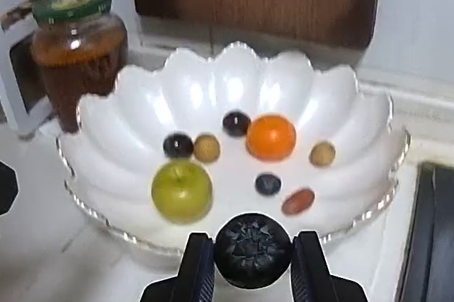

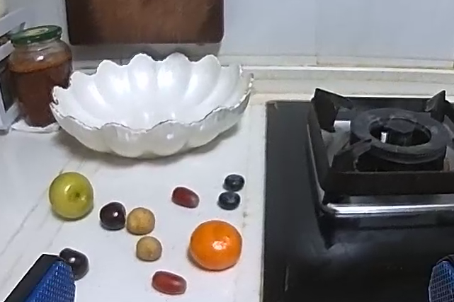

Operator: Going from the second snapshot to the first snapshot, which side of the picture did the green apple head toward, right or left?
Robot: right
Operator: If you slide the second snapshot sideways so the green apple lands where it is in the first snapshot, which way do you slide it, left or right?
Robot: right
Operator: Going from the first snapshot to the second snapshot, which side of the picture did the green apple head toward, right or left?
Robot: left
